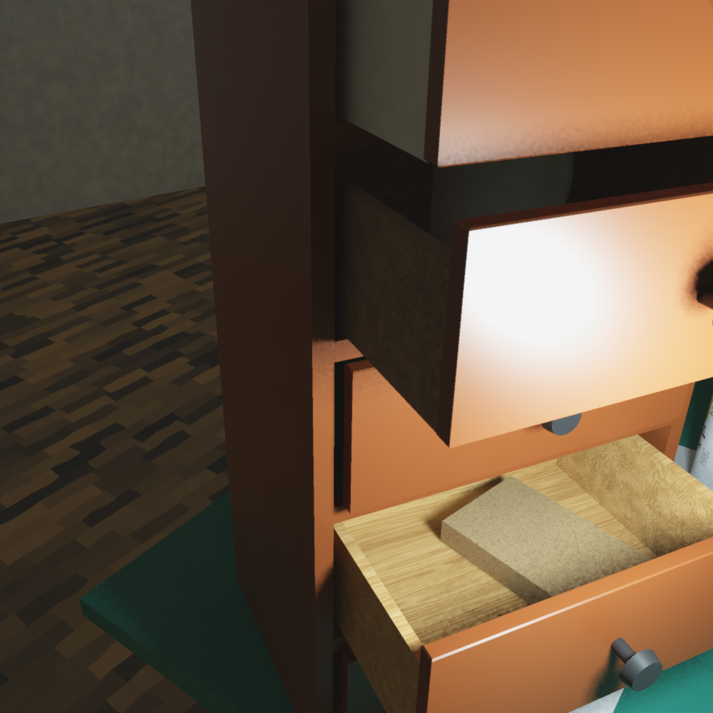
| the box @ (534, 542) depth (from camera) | 62.7 cm |
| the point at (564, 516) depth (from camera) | 65.5 cm |
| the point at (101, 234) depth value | 369.1 cm |
